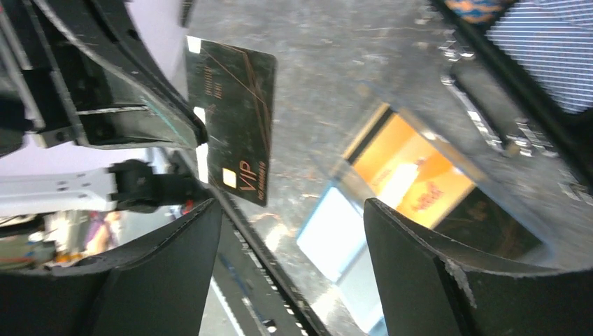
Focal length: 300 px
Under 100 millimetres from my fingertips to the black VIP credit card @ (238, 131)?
Yes
